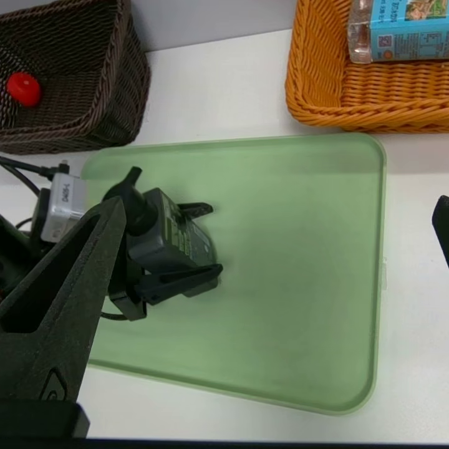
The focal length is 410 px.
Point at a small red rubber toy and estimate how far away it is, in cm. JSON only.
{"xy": [24, 91], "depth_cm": 59.7}
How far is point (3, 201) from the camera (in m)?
0.597
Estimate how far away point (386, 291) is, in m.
0.364
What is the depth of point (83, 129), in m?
0.444
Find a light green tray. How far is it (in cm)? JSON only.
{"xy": [265, 340], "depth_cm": 38.6}
